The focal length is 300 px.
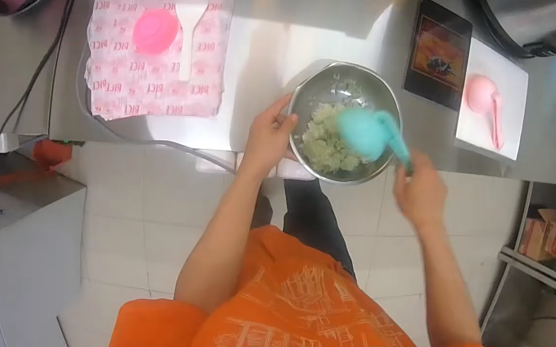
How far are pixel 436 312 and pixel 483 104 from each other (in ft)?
1.67

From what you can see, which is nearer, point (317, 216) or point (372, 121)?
point (372, 121)

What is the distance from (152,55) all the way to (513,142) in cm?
89.8

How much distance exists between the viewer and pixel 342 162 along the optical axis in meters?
0.53

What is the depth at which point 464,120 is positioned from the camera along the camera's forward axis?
0.59 meters

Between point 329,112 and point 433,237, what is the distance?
11.33 inches

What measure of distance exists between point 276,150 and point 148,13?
14.22 inches

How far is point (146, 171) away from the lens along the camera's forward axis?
1.32 m

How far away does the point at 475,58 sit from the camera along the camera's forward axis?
56.7cm

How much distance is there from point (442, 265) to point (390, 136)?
0.695 ft

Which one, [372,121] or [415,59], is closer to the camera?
[372,121]

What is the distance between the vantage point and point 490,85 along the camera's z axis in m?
0.56

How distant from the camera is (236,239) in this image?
0.40 meters

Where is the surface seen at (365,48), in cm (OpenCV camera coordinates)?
(36.2, -55.1, 117.2)

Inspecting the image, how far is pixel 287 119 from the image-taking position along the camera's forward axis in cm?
47.6

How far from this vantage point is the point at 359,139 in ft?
1.44

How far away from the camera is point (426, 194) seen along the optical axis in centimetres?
38.0

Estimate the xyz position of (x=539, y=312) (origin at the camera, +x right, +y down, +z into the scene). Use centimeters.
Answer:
(207.2, 116.9, 150.2)

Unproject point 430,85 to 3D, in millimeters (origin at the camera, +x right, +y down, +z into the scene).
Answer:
(506, -307, 877)

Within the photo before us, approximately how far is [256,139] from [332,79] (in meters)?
0.22
